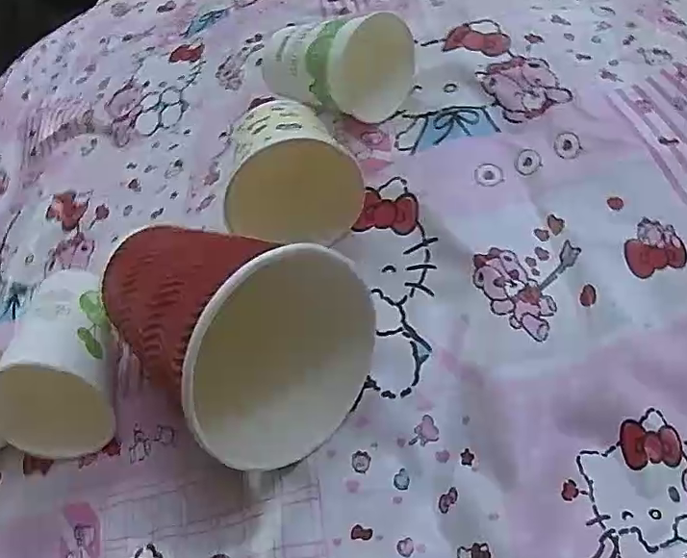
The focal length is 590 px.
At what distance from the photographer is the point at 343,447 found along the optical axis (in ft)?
0.772

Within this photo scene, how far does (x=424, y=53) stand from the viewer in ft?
1.292

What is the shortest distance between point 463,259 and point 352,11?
1.040 ft

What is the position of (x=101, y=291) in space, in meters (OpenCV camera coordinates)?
(-0.120, 0.002, 0.278)

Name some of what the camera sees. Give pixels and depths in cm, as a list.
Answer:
- white cup (52, 382): 24.8 cm
- red ribbed cup (240, 353): 21.0 cm
- pink cartoon-print bedsheet (633, 353): 21.0 cm

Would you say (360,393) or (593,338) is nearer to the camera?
(593,338)

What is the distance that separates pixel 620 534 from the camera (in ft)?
0.550

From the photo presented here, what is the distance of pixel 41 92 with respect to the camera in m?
0.597

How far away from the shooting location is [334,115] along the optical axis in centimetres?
38.7

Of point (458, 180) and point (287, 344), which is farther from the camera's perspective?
point (458, 180)

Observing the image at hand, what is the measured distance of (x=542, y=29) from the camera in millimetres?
366

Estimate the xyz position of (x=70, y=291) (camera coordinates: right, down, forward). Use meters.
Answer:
(-0.144, 0.001, 0.290)

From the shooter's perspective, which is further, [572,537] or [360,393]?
[360,393]

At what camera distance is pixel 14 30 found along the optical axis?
2.693ft

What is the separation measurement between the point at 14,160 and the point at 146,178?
0.736 feet

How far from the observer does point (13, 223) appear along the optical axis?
1.482 feet

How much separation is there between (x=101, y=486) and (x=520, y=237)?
236 mm

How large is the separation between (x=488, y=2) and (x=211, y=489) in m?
0.386
